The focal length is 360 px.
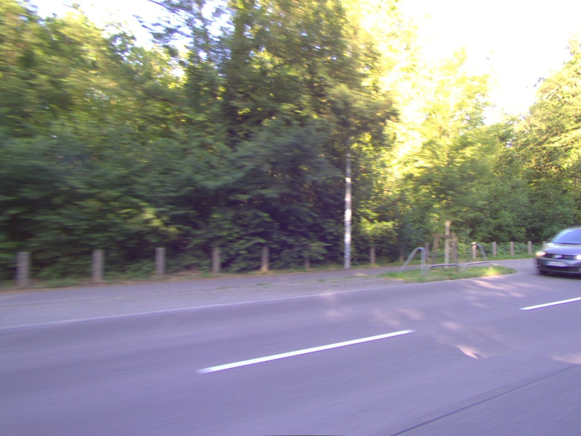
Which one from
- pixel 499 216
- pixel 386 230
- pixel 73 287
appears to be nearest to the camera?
pixel 73 287

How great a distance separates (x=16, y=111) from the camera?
10.4m

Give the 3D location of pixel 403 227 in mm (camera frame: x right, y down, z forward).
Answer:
(4763, 404, 14855)

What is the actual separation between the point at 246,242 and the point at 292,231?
2021mm

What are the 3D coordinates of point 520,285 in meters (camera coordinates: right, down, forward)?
(5.74, 1.62, 8.64)

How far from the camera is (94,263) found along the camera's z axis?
10.0 m

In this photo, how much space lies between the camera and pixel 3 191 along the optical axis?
879cm

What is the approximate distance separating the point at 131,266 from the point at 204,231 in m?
2.63

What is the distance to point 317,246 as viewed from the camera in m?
12.8

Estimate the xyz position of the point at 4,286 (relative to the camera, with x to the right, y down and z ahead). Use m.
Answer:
(-6.79, 1.58, 8.81)

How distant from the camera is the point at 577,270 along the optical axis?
1157 centimetres

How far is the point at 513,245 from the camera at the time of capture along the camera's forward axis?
65.7 feet

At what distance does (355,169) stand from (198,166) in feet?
18.8

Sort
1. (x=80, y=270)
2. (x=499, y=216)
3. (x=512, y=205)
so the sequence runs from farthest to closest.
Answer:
(x=512, y=205) → (x=499, y=216) → (x=80, y=270)

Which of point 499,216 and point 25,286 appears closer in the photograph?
point 25,286

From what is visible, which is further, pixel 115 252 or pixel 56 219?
pixel 115 252

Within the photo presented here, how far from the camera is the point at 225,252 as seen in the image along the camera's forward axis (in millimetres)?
12372

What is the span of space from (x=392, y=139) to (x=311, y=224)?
4365 mm

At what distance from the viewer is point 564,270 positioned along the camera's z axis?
11.6 m

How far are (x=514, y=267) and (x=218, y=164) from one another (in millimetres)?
10760

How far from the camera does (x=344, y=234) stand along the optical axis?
518 inches

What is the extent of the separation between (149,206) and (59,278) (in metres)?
2.84

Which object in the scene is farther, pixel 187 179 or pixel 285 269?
pixel 285 269
